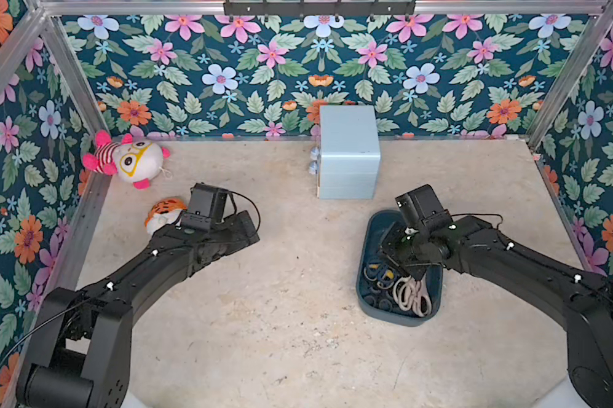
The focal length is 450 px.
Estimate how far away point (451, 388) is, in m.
0.83
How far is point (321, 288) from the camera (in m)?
0.96
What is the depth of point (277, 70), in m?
1.11
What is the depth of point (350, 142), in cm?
99.8
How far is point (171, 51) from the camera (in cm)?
106.1
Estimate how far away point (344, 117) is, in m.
1.05
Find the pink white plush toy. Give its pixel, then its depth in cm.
(138, 162), 108.8 cm
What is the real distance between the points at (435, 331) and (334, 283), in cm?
22.0
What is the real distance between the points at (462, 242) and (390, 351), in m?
0.35
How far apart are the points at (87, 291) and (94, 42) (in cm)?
74.0
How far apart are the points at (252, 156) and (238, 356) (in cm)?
52.0
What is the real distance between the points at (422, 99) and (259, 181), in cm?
47.4
